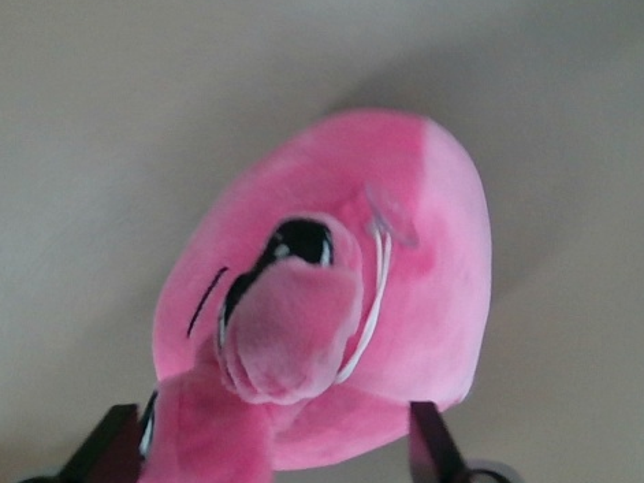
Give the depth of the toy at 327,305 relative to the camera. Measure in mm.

158 millimeters

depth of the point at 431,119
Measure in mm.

293 millimeters

